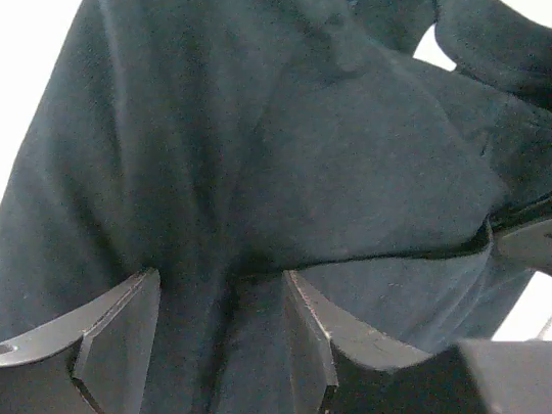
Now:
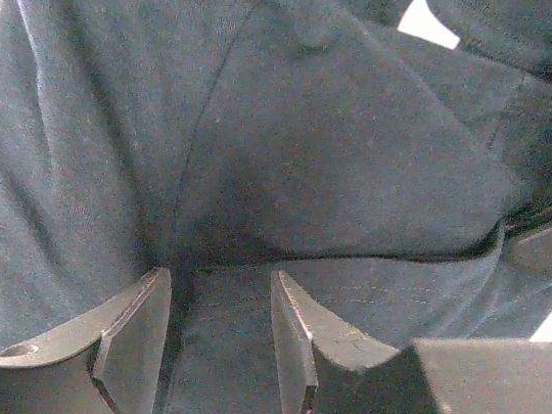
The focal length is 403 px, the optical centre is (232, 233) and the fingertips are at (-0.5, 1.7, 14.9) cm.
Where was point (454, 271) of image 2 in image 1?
[457, 265]
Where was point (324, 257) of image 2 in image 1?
[350, 259]
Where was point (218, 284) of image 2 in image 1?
[258, 291]
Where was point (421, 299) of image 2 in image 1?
[430, 291]
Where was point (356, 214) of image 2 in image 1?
[377, 219]
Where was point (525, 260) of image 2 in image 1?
[508, 251]
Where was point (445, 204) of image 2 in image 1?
[447, 207]
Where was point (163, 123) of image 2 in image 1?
[224, 140]
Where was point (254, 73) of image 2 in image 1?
[300, 95]
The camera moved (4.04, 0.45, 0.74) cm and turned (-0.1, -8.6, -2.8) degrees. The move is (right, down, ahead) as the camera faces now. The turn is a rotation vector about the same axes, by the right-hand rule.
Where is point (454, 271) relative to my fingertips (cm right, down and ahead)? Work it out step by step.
Same point in image 1: (457, 265)
Lens distortion: small
Corrected for the turn = (457, 265) rotated by (0.1, 8.6, 2.8) degrees = (542, 281)
Shift in x = 542 − 454 = 88 px
Pixels from centre = 542 − 232 = 310 px
Depth = (focal length × move right − pixels from centre × move ahead) / shift = (403 × 4.04 − 310 × 0.74) / 88 = (1628.12 − 229.4) / 88 = 1398.72 / 88 = 15.9 cm
Right of the camera = (x − centre x) × depth / focal length = (454 − 232) × 15.9 / 403 = 8.8 cm
Down from the camera = (y − centre y) × depth / focal length = (271 − 233) × 15.9 / 403 = 1.5 cm
From the fingertips = (right, down, depth) − fingertips = (8.8, 1.5, 15.9) − (-0.5, 1.7, 14.9) = (9.3, -0.2, 1.0) cm
Is that point where the fingertips would close? no
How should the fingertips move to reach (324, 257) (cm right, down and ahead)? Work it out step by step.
Same point in image 1: (350, 259)
Lens distortion: small
Corrected for the turn = (350, 259) rotated by (0.1, 8.6, 2.8) degrees = (418, 267)
Shift in x = 418 − 324 = 94 px
Pixels from centre = 418 − 232 = 186 px
Depth = (focal length × move right − pixels from centre × move ahead) / shift = (403 × 4.04 − 186 × 0.74) / 94 = (1628.12 − 137.64) / 94 = 1490.48 / 94 = 15.9 cm
Right of the camera = (x − centre x) × depth / focal length = (324 − 232) × 15.9 / 403 = 3.6 cm
Down from the camera = (y − centre y) × depth / focal length = (257 − 233) × 15.9 / 403 = 0.9 cm
From the fingertips = (right, down, depth) − fingertips = (3.6, 0.9, 15.9) − (-0.5, 1.7, 14.9) = (4.1, -0.8, 1.0) cm
Is that point where the fingertips would close? maybe
